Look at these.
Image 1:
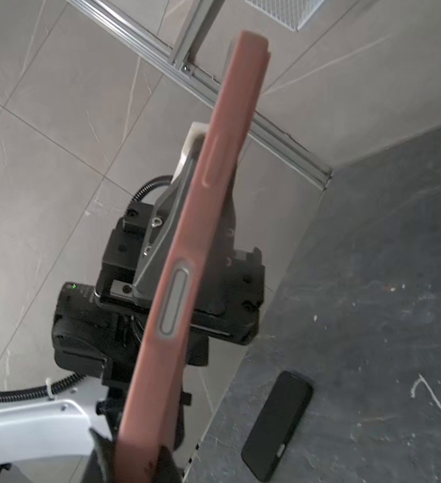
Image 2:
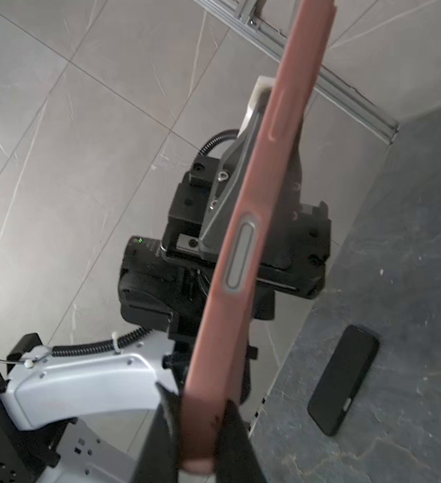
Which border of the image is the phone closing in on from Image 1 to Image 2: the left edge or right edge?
right edge
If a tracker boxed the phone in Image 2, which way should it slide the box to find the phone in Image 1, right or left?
left
